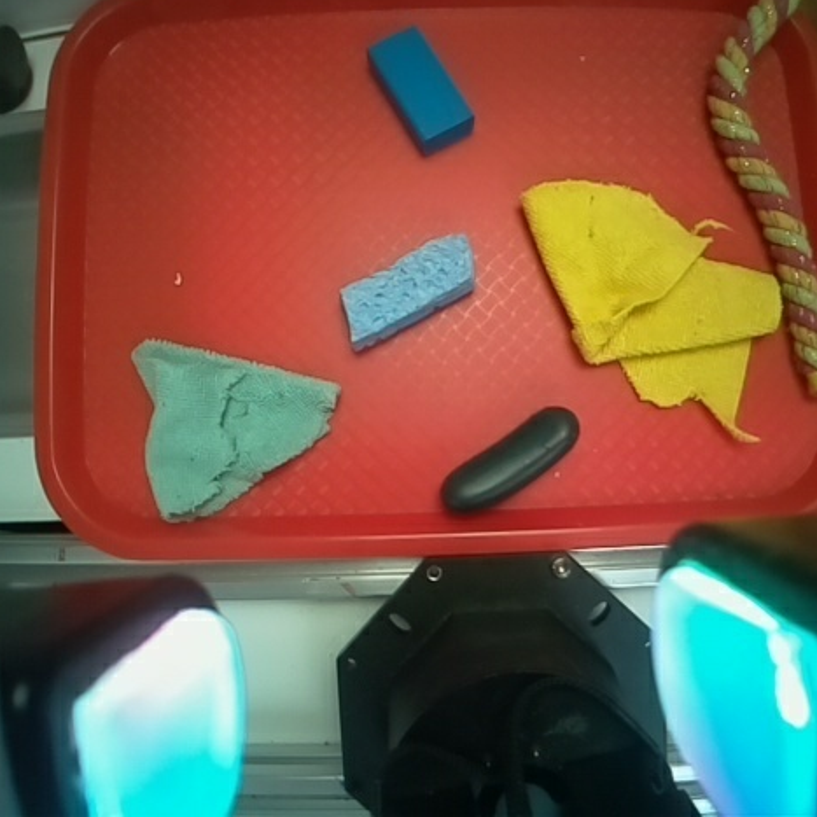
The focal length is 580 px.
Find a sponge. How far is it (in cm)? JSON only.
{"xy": [411, 293], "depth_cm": 26.7}
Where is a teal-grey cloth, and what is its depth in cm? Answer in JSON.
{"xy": [221, 422], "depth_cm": 27.2}
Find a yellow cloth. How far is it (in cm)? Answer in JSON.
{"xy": [646, 293], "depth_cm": 27.1}
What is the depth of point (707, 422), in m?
0.29
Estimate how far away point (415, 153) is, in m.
0.29
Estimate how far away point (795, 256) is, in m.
0.28
